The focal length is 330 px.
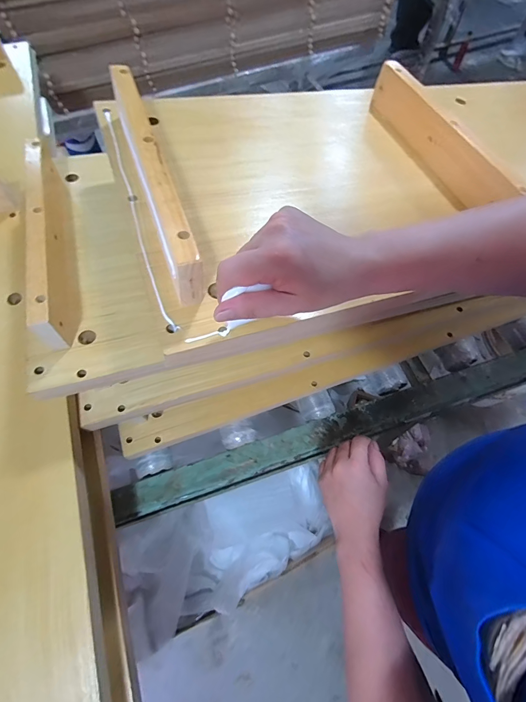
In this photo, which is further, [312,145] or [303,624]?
[303,624]

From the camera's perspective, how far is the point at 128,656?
384 millimetres

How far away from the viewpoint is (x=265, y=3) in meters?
0.933

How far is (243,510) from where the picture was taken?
2.259ft

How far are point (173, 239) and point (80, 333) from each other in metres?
0.196

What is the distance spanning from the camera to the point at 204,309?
0.308 metres

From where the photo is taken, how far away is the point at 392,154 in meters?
0.471

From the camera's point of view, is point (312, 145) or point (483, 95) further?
point (483, 95)

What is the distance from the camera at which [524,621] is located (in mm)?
161

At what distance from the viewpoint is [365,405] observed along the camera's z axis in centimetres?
58.8

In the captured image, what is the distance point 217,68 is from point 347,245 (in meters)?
1.131

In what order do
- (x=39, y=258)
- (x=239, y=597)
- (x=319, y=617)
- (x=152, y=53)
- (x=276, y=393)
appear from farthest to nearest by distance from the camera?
1. (x=319, y=617)
2. (x=152, y=53)
3. (x=239, y=597)
4. (x=276, y=393)
5. (x=39, y=258)

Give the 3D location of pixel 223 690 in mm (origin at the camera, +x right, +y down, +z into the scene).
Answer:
(-115, 993, 974)

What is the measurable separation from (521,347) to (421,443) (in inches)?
27.09

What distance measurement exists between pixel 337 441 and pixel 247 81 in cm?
118.8

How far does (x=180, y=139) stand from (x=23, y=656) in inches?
23.53

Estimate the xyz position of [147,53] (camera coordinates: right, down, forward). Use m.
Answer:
(-0.324, -0.830, 0.927)

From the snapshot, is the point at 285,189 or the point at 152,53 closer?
the point at 285,189

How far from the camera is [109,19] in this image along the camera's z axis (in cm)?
84.2

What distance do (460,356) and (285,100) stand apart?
52.7cm

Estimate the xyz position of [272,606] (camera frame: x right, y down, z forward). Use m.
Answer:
(0.031, 0.797, 1.039)

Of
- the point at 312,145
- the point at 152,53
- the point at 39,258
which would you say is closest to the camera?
the point at 39,258

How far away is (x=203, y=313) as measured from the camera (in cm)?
30.5
